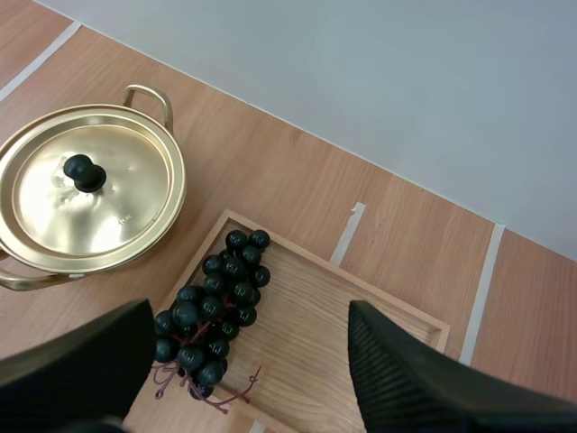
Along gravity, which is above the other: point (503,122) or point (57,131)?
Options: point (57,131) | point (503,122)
point (503,122)
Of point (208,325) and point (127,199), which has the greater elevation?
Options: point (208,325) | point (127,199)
point (127,199)
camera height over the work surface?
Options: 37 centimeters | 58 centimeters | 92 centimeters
37 centimeters
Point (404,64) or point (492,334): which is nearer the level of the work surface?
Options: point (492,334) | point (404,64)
point (492,334)
